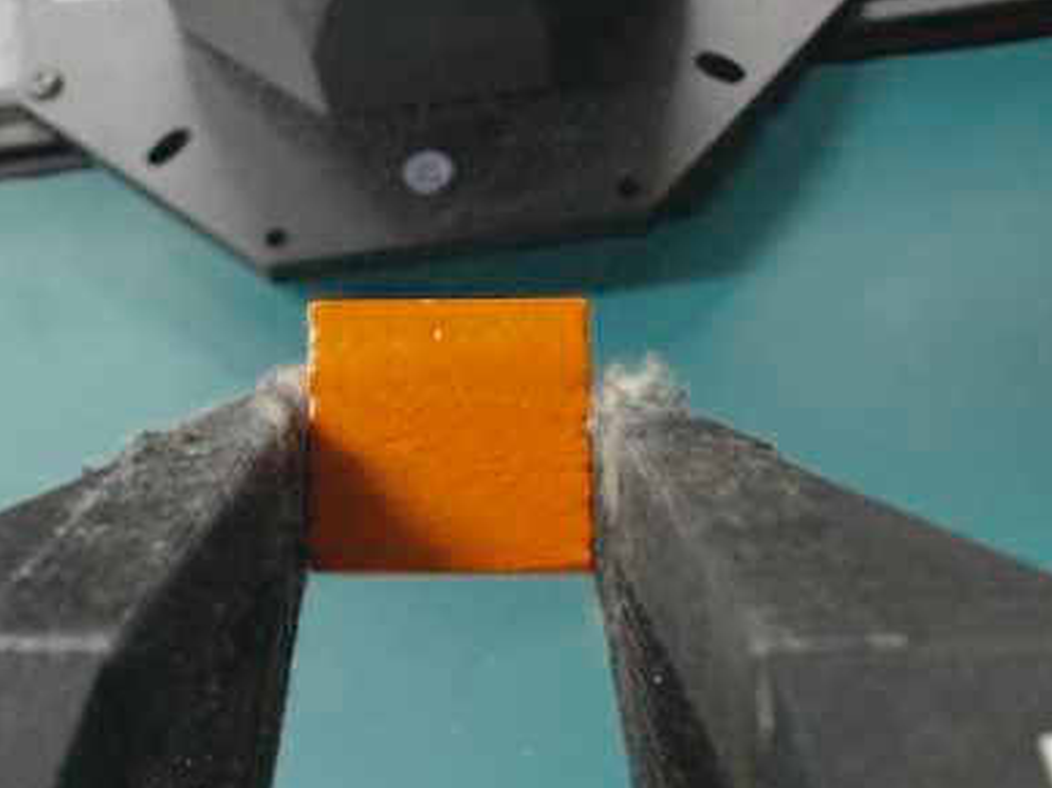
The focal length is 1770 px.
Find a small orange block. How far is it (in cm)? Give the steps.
Location: (452, 457)
Endpoints: (451, 300), (451, 569)
Apparent size = 569 - 300 = 269 px
Actual size ≈ 2.4 cm
Distance = focal length × actual size / apparent size = 1770 × 2.4 / 269 = 15.8 cm
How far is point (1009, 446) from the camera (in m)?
0.322
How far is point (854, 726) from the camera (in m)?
0.080
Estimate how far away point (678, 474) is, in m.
0.124
